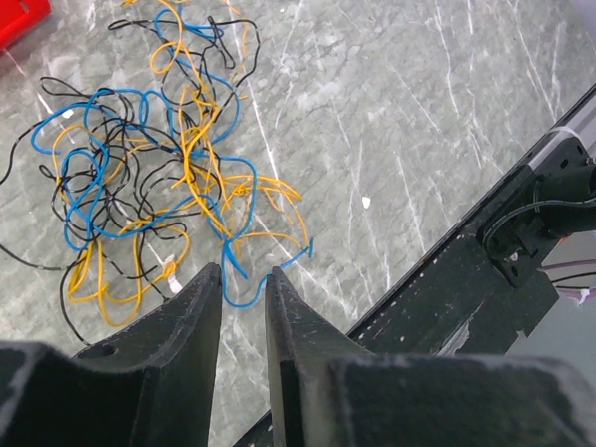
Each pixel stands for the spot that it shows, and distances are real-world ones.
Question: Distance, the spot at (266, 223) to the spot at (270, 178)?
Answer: about 3.7 cm

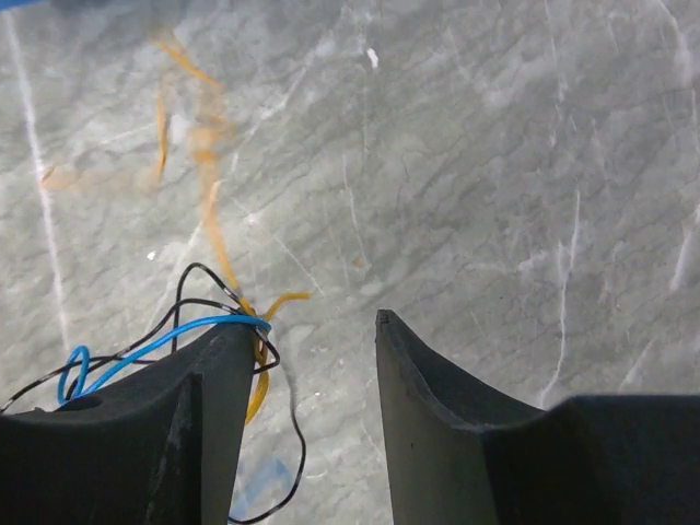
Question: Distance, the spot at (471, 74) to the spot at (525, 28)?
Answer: about 2.6 cm

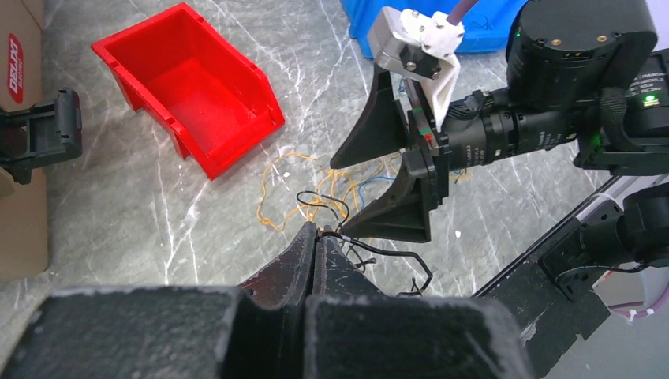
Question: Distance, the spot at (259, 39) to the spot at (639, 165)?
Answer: about 47.5 cm

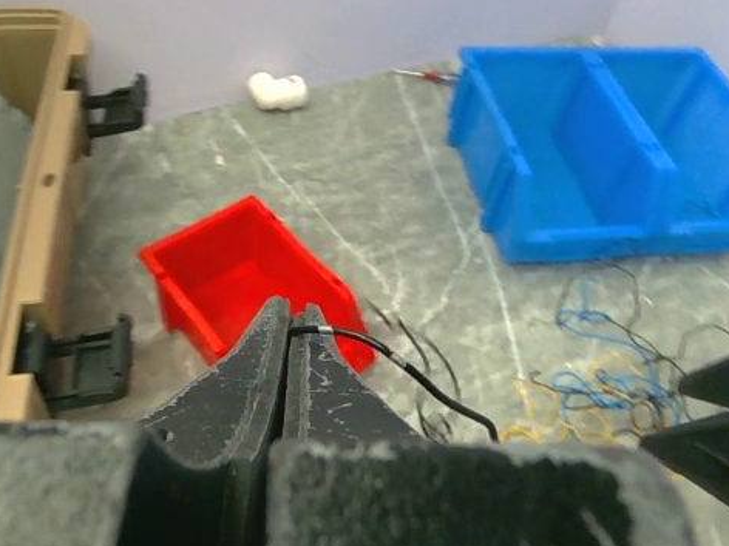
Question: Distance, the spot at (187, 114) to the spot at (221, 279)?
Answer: about 25.5 cm

